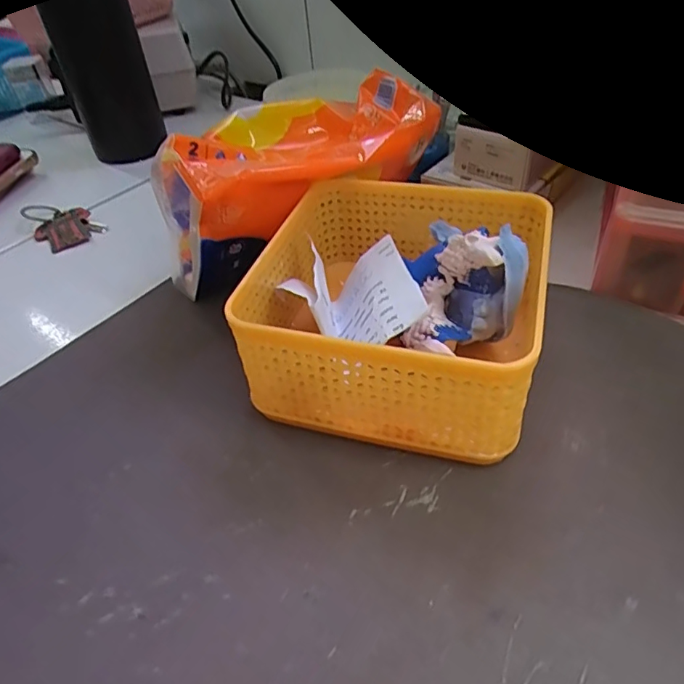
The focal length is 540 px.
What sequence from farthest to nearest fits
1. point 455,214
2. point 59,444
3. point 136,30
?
point 136,30
point 455,214
point 59,444

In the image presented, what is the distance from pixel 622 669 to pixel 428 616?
64 millimetres

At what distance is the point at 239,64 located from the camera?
623 mm

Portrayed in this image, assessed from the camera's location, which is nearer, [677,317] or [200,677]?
[200,677]

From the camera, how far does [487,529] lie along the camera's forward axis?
8.56 inches

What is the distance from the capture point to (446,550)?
0.694ft

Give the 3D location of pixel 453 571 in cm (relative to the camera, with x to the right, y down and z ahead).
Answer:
(4.3, 8.8, 20.6)

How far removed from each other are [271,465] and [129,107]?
15.96 inches

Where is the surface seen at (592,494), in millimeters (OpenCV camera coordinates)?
(104, 63, 223)

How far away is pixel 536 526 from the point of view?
21.6 centimetres

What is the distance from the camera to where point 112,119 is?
0.494 meters

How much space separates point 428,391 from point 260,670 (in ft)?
0.380

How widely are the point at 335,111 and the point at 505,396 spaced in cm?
21.0

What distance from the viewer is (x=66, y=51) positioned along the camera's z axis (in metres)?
0.438

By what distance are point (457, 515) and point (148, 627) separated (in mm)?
126

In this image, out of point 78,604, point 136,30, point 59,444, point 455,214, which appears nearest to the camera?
point 78,604

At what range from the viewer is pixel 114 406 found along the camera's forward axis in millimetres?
283

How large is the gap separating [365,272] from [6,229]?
327 mm

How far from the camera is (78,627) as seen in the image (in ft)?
0.658

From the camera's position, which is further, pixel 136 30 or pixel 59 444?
pixel 136 30

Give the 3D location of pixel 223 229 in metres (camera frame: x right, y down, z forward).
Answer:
(-0.062, -0.059, 0.281)

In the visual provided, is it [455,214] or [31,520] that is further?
[455,214]

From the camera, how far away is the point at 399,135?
312 millimetres
